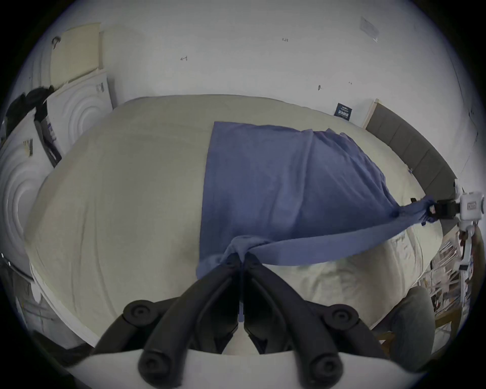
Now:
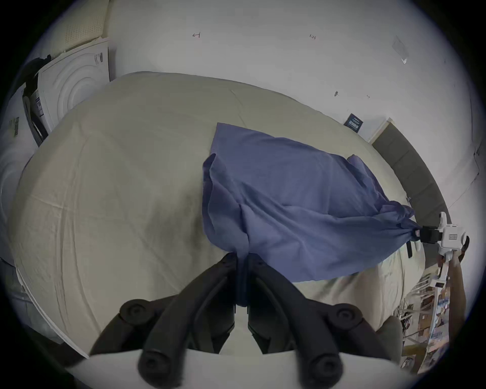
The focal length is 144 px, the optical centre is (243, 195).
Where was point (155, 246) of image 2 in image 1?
[169, 216]
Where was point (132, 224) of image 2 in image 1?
[150, 203]
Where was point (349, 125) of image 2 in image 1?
[339, 115]
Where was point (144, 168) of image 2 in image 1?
[157, 164]
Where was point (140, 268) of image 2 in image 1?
[155, 235]
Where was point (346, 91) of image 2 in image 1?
[329, 83]
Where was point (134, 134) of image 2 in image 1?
[145, 143]
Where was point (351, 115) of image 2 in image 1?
[339, 104]
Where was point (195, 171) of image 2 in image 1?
[199, 161]
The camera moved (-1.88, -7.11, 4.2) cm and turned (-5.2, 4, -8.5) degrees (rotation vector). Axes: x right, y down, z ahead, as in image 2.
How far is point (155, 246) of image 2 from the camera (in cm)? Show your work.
Match in image 1: (169, 216)
Lens distortion: too large to triangulate
Depth by eye ≈ 15.9 cm
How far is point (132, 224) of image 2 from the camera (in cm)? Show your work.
Match in image 1: (150, 203)
Lens distortion: too large to triangulate
Depth by eye ≈ 16.2 cm
